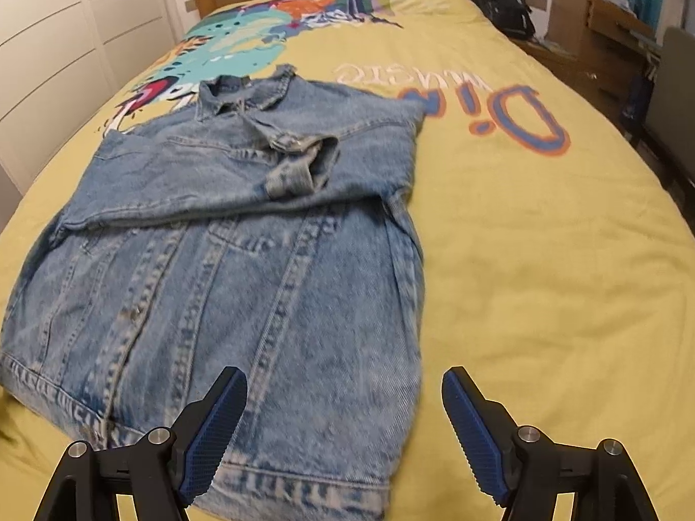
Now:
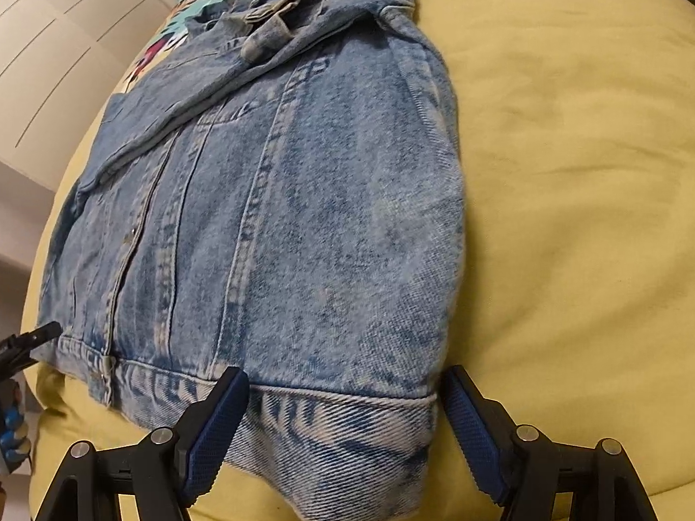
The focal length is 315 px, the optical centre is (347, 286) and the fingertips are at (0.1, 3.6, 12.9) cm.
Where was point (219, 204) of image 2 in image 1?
[235, 327]
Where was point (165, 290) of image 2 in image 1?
[179, 383]
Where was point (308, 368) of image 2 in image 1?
[314, 465]
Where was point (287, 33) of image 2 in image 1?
[310, 186]
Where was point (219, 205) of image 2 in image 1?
[235, 328]
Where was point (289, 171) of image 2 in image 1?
[301, 324]
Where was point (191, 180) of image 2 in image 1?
[210, 296]
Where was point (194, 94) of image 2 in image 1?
[212, 201]
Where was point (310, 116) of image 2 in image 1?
[319, 279]
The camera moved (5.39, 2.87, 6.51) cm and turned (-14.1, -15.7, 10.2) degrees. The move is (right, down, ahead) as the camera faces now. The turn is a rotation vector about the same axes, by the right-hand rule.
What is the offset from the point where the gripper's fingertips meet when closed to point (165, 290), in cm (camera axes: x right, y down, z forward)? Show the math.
In image 1: (179, 383)
Lens distortion: noticeable, but triangulation still works here
With the camera's turn undone = (179, 383) rotated by (14.1, 15.7, -10.2) degrees = (293, 315)
Parallax in x = 293 - 165 = 128 px
Pixels from centre = 293 - 347 = -54 px
Depth = (focal length * move right - pixels from centre * move ahead) / parallax = (315 * 5.39 - (-54) * 6.51) / 128 = (1697.85 - (-351.54)) / 128 = 2049.39 / 128 = 16.0 cm
Right of the camera: about -10.5 cm
Down from the camera: about 0.2 cm
From the fingertips = (right, down, depth) - fingertips = (-10.5, 0.2, 16.0) - (0.1, 3.6, 12.9) = (-10.6, -3.4, 3.1) cm
Is that point where the fingertips would close? no
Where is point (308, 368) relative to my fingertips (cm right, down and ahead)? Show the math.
In image 1: (314, 465)
Lens distortion: noticeable, but triangulation still works here
With the camera's turn undone = (314, 465) rotated by (14.1, 15.7, -10.2) degrees = (423, 371)
Parallax in x = 423 - 308 = 115 px
Pixels from centre = 423 - 347 = 76 px
Depth = (focal length * move right - pixels from centre * move ahead) / parallax = (315 * 5.39 - 76 * 6.51) / 115 = (1697.85 - 494.76) / 115 = 1203.09 / 115 = 10.5 cm
Right of the camera = (x - centre x) * depth / focal length = (308 - 347) * 10.5 / 315 = -1.3 cm
Down from the camera = (y - centre y) * depth / focal length = (368 - 286) * 10.5 / 315 = 2.7 cm
From the fingertips = (right, down, depth) - fingertips = (-1.3, 2.7, 10.5) - (0.1, 3.6, 12.9) = (-1.4, -0.9, -2.4) cm
Is that point where the fingertips would close? maybe
